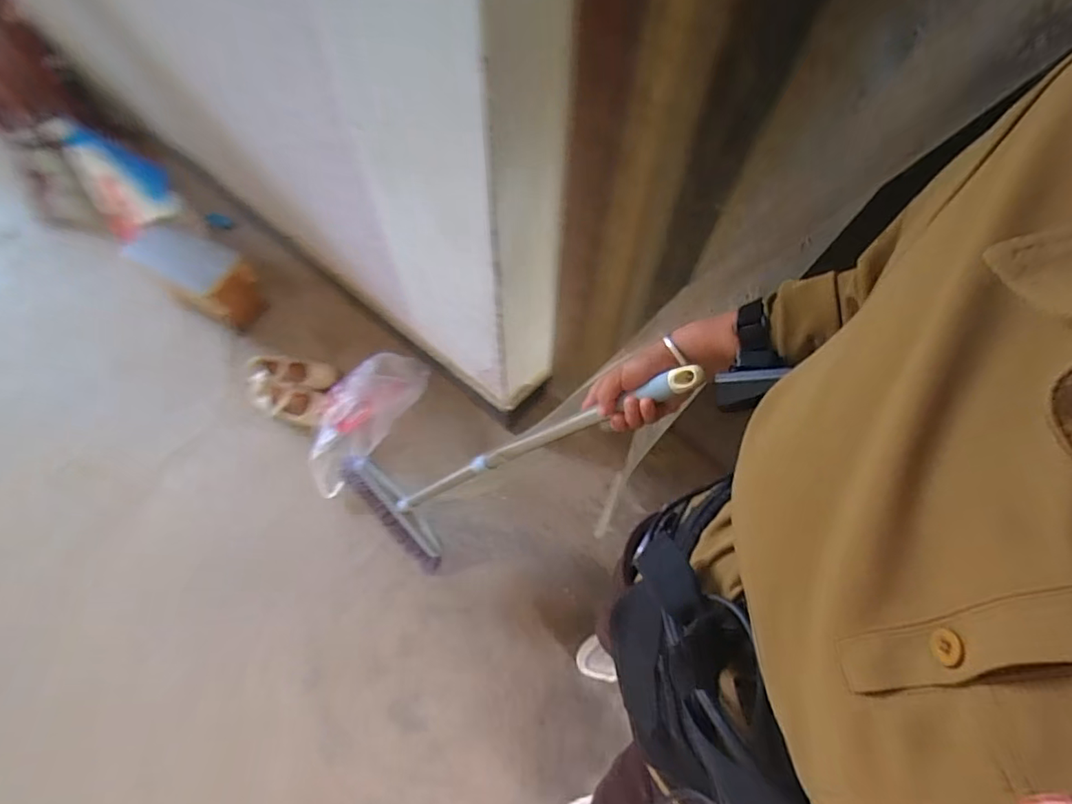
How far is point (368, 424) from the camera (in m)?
1.28
